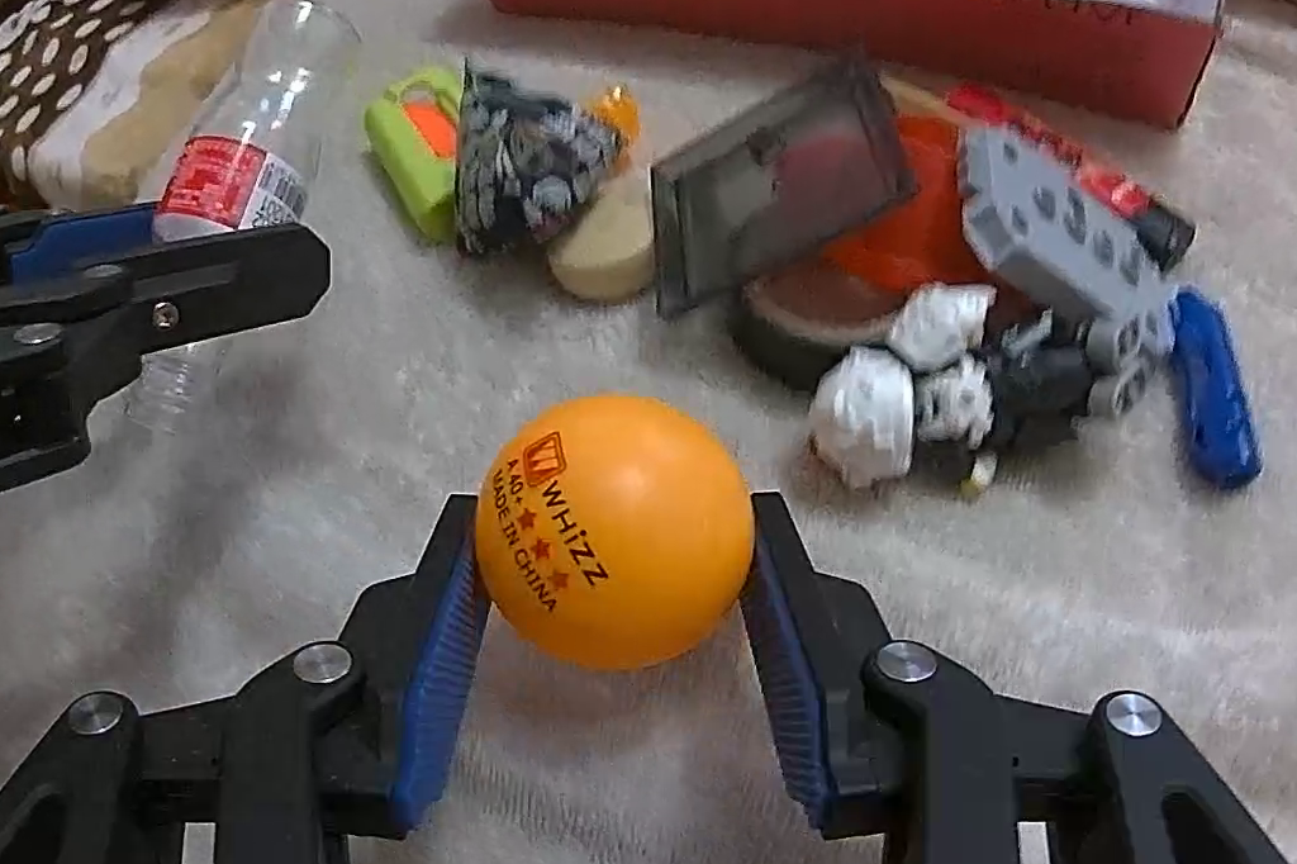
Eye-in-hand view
If this photo were rotated 90 degrees counterclockwise, would the orange ball at [614, 513] be above or below the bottle at [248, 164]?
(A) above (B) below
Answer: A
Which direction of camera yaw, right or left, would take the bottle at [248, 164] farther from the middle of the image?
(A) right (B) left
Answer: A
Would the orange ball at [614, 513] need a longer hook than the bottle at [248, 164] to pull it in to the camera?
(A) yes (B) no
Answer: B
